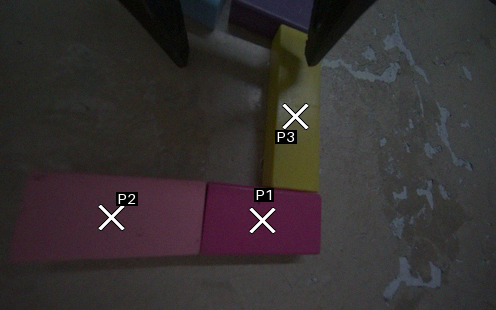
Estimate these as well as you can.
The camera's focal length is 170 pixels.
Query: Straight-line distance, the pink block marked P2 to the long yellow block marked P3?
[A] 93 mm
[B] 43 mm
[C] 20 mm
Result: A
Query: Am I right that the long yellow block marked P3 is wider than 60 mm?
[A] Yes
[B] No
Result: B
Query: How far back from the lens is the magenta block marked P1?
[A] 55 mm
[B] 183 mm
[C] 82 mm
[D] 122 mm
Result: C
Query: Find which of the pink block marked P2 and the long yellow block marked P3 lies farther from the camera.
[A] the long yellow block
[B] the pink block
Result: A
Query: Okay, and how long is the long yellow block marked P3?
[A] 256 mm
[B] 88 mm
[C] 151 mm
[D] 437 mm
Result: B
